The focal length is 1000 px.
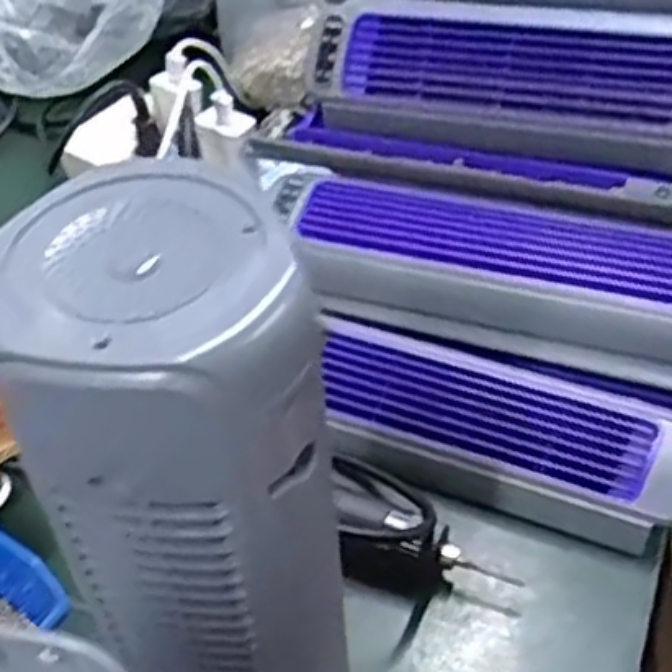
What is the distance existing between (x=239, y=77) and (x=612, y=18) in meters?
0.329

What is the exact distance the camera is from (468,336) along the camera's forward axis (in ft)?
2.022

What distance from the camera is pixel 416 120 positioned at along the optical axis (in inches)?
26.47

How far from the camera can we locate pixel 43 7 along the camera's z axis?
34.37 inches

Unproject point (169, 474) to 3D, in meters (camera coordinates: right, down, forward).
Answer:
(-0.039, 0.033, 0.230)

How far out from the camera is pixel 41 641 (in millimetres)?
162

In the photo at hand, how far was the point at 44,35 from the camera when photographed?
0.868m

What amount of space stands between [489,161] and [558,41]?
0.241ft

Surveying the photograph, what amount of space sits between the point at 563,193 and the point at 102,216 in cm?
42.7

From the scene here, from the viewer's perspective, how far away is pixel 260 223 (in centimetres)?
24.3

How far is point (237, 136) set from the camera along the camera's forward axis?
2.364 ft

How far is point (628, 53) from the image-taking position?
0.631 m

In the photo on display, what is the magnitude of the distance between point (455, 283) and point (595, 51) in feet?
0.512

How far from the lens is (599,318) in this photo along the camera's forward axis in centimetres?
58.4

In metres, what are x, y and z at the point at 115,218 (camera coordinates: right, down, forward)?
(-0.053, -0.028, 0.246)

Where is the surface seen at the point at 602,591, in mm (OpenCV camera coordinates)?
(140, 134, 523)

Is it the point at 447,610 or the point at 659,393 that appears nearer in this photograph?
the point at 447,610

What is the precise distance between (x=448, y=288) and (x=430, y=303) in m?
0.015
